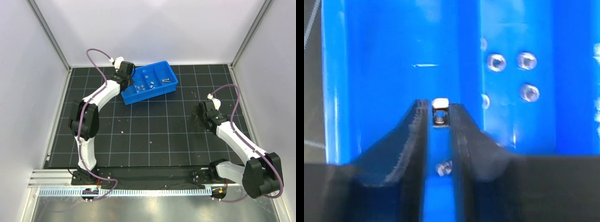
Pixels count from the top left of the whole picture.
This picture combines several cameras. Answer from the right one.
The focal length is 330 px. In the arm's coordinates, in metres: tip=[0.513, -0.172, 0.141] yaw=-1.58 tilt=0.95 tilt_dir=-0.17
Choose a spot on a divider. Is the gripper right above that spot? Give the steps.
Divider: pixel (467, 34)
Where the gripper would land: (438, 110)
Error right in the image: about 0.040 m
Error up in the image: about 0.049 m
Image right, in the arm's axes = (cos(yaw), sin(yaw)) = (cos(-1.58), sin(-1.58)) = (-0.009, -1.000)
Image up, in the arm's axes = (-sin(yaw), cos(yaw)) = (1.000, -0.009)
Move = error right * image right + error up * image up = 0.040 * (-0.009, -1.000) + 0.049 * (1.000, -0.009) = (0.049, -0.040) m
New position = tip + move = (0.513, -0.172) + (0.049, -0.040) = (0.562, -0.212) m
Distance to move = sqrt(0.049^2 + (-0.040)^2) = 0.063 m
Lined up (within 0.02 m)? 0.063 >= 0.02, so no
